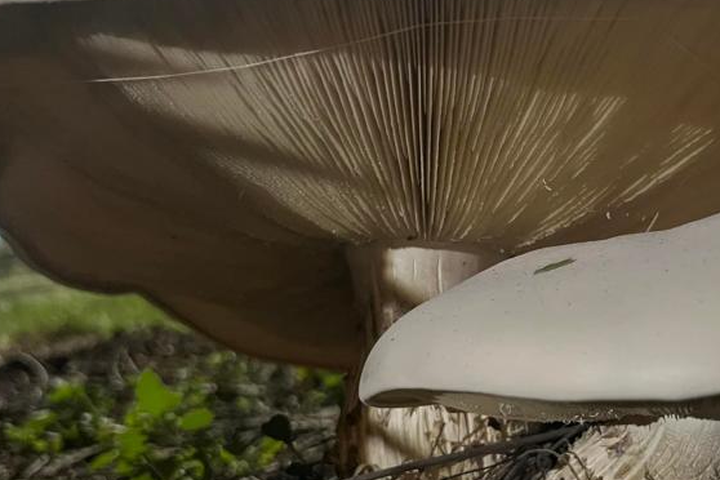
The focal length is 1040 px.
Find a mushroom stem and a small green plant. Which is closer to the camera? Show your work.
Mushroom stem: at (650, 479), depth ≈ 21.7 cm
Small green plant: at (150, 439), depth ≈ 33.7 cm
Compare the depths: 21.7 < 33.7
Closer to the camera: mushroom stem
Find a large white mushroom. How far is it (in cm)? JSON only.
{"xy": [434, 78], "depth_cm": 21.4}
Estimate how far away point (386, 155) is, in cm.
23.1
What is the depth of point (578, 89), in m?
0.217
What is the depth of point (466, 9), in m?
0.196
